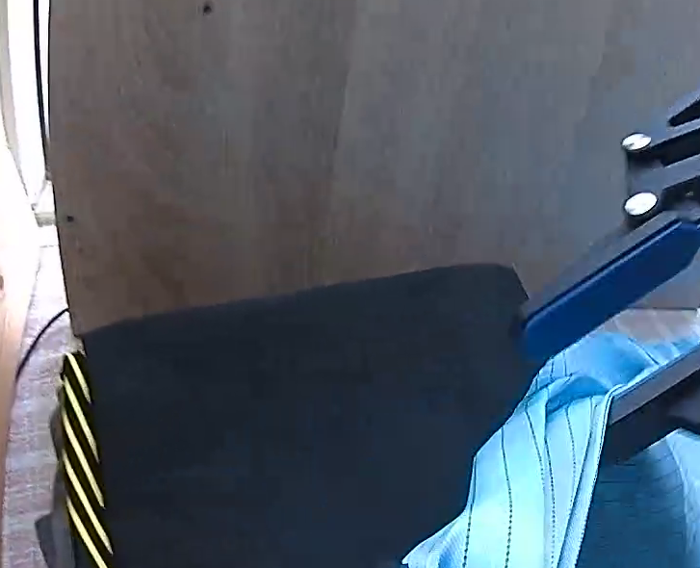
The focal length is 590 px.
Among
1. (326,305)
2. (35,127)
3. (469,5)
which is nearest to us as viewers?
(326,305)

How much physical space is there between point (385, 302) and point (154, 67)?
0.612ft

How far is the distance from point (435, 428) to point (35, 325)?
0.291m

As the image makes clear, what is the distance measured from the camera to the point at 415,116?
0.353 meters

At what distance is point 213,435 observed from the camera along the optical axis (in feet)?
0.704

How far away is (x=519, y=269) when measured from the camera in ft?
1.405

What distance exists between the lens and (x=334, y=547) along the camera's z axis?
19.6 cm

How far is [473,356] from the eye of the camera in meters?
0.240

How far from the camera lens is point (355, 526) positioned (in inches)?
7.91

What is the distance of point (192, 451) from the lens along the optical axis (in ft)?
0.688

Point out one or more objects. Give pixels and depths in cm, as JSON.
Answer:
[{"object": "plywood panel", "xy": [354, 57], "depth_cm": 32.6}, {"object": "light blue striped garment", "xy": [518, 537], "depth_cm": 8.8}]

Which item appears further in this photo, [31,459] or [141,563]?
[31,459]

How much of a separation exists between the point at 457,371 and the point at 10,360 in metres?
0.276

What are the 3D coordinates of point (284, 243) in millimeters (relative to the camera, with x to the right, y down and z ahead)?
(-42, -27, 377)

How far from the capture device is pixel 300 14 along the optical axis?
306mm

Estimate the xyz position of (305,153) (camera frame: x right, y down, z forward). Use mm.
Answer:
(-28, -79, 352)

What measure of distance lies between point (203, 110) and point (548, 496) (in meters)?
0.292

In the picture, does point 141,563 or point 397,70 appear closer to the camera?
point 141,563
